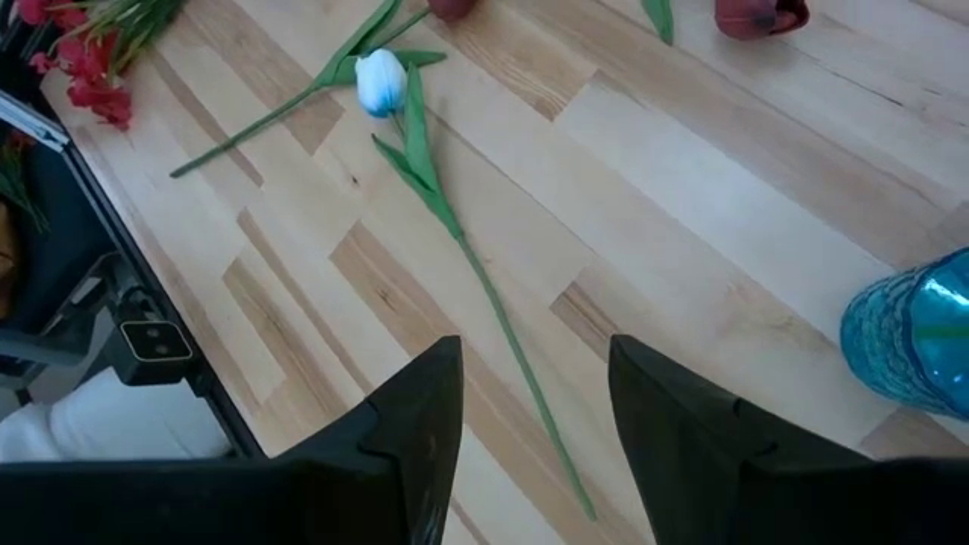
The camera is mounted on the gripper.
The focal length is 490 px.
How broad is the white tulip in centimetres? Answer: 3.4
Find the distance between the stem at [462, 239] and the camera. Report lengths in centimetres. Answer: 32.8
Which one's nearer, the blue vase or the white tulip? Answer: blue vase
